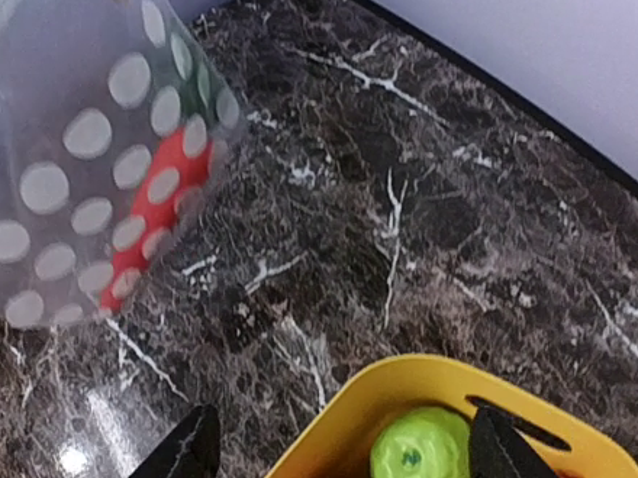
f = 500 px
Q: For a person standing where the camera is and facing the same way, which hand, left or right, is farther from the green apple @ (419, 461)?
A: Left
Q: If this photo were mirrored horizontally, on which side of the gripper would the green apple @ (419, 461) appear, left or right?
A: Left
